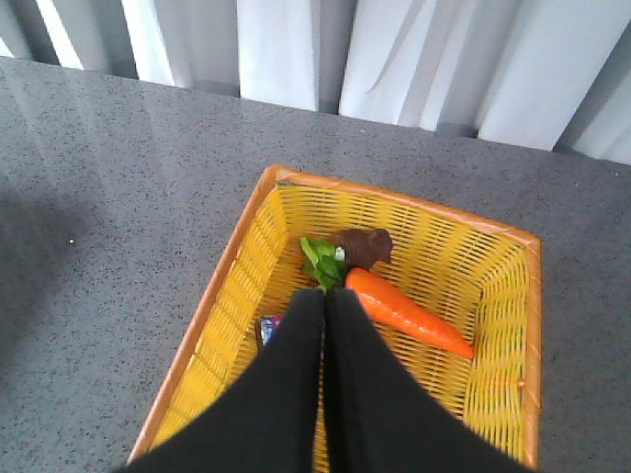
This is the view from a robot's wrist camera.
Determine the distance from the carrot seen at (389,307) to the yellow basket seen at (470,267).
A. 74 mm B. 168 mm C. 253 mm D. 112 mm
D
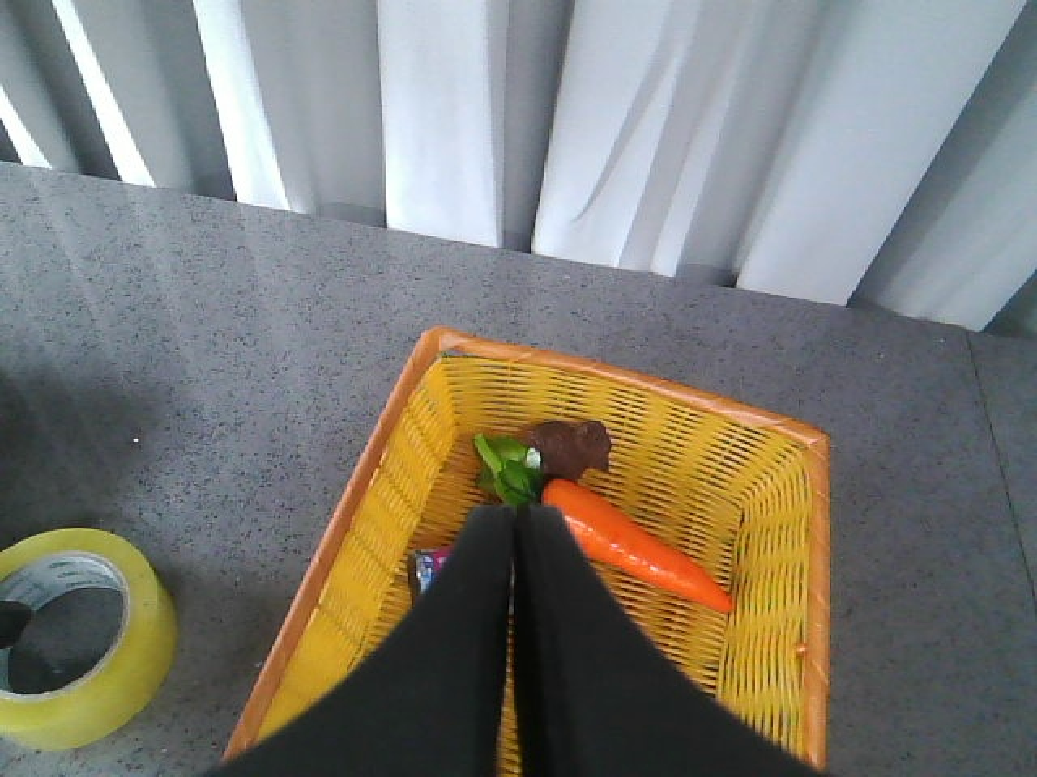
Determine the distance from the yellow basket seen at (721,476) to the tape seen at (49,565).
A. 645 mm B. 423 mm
B
